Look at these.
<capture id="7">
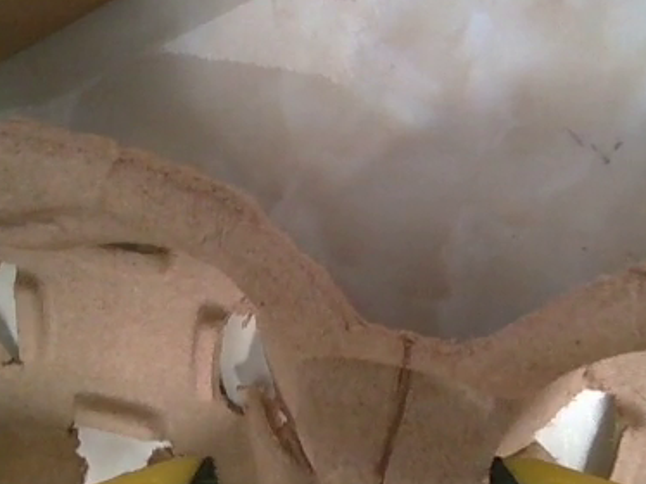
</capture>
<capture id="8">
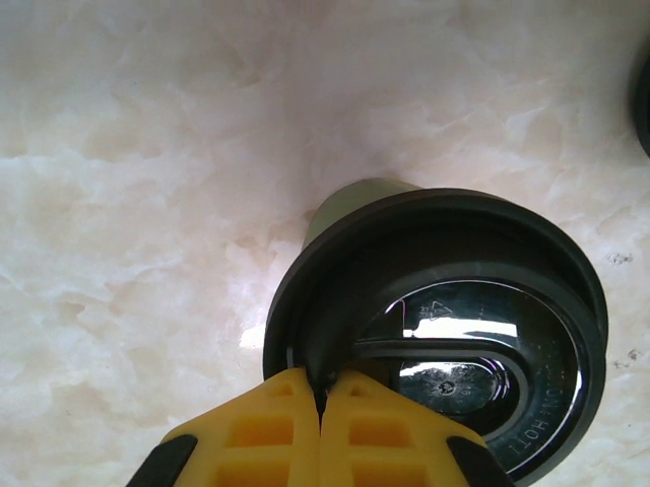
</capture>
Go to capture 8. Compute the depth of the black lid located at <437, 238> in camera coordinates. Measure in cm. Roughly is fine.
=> 9 centimeters
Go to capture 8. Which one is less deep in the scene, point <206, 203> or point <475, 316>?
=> point <475, 316>
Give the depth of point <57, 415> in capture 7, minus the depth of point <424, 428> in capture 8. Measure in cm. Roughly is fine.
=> 5 centimeters
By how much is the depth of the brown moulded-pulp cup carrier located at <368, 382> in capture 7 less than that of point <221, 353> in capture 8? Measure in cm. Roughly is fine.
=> 14 centimeters
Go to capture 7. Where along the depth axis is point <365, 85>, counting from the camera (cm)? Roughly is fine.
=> 11 centimeters
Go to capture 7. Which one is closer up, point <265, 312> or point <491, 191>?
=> point <265, 312>
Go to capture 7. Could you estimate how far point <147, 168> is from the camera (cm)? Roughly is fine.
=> 8 centimeters
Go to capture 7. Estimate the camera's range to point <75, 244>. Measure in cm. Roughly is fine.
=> 9 centimeters
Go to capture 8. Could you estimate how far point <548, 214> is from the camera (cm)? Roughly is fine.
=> 21 centimeters
